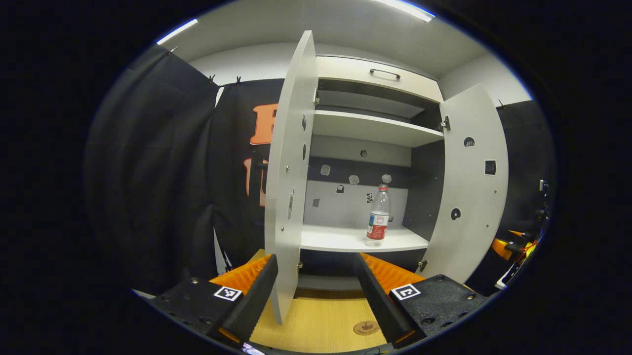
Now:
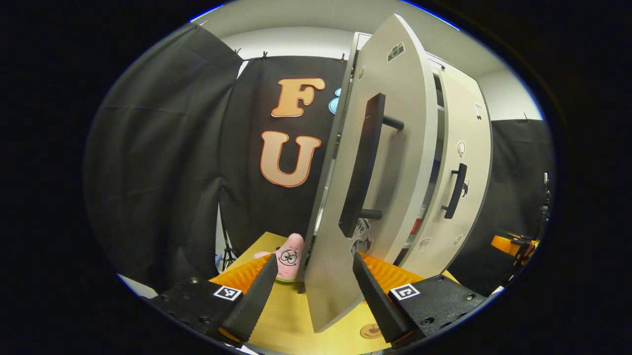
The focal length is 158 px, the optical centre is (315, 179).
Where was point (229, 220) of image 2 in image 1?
[225, 242]
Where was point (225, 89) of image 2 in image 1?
[205, 120]
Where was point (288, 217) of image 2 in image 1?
hidden
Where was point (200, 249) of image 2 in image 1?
[203, 270]
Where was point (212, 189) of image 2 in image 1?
[206, 214]
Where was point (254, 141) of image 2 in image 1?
[238, 169]
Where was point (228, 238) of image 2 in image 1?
[227, 257]
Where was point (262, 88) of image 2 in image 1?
[239, 116]
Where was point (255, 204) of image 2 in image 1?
[246, 225]
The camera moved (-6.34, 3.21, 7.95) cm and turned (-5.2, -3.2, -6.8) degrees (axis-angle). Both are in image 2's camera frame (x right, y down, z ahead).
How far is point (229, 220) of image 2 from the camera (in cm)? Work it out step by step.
In image 1: (225, 242)
Lens distortion: too large to triangulate
Depth by eye ≈ 83.7 cm
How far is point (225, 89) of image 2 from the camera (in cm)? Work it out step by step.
In image 1: (205, 120)
Lens distortion: too large to triangulate
Depth by eye ≈ 67.0 cm
